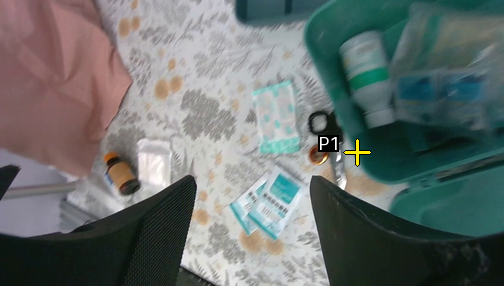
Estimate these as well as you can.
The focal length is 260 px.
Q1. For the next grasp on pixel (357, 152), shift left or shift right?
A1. Right.

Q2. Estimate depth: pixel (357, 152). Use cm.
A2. 20.5 cm.

